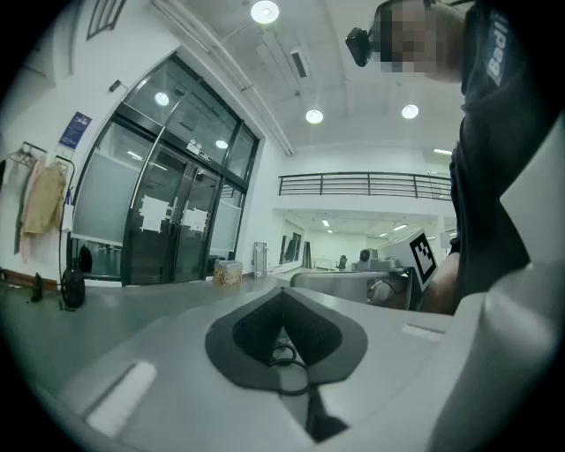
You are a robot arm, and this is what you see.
From the viewpoint of this shot, is pixel (367, 152) under 2 m away? (Y/N)
Answer:
N
If I'm looking through this camera, how far away is pixel (282, 245) in meters? No need to be exact.
Answer:
6.0 m
Could you check if pixel (266, 256) is closer to the camera than 1.8 m? (Y/N)
Answer:
N
From where this photo was taken, how far away is pixel (322, 124) in meters? No need to be exact.
Answer:
3.8 m
Which is closer: pixel (199, 280), pixel (260, 125)?
Answer:
pixel (199, 280)
